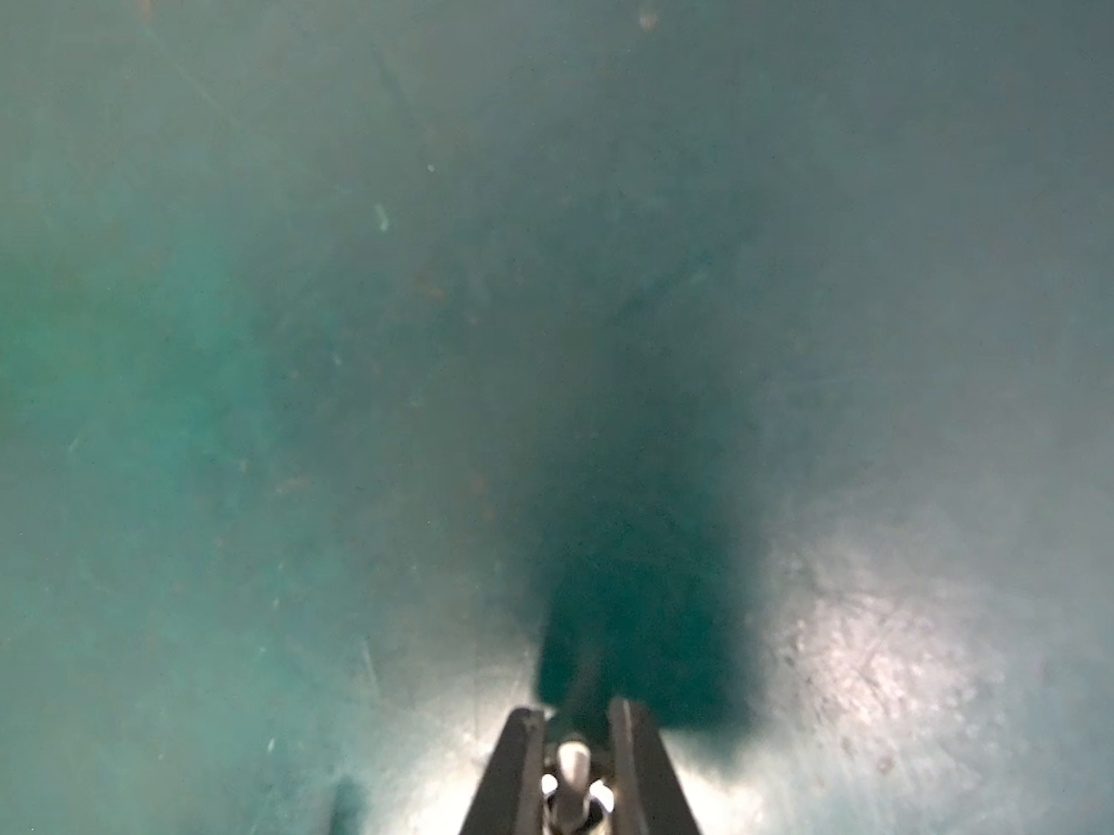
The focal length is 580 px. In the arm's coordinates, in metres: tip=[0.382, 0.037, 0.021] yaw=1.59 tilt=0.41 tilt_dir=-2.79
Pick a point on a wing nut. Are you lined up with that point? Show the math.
Wing nut: at (572, 778)
Spot straight below the gripper: (566, 763)
Error right in the picture ≈ 0.001 m
Error up in the picture ≈ 0.000 m
Picture right, in the arm's axes = (cos(yaw), sin(yaw)) = (cos(1.59), sin(1.59)) = (-0.019, 1.000)
Picture up, in the arm's axes = (-sin(yaw), cos(yaw)) = (-1.000, -0.019)
Move = error right * picture right + error up * picture up = 0.001 * (-0.019, 1.000) + 0.000 * (-1.000, -0.019) = (0.000, 0.001) m
Target = tip + move = (0.382, 0.037) + (0.000, 0.001) = (0.382, 0.038) m
Distance to move = sqrt(0.000^2 + 0.001^2) = 0.001 m
Lined up (within 0.02 m)? 0.001 < 0.02, so yes
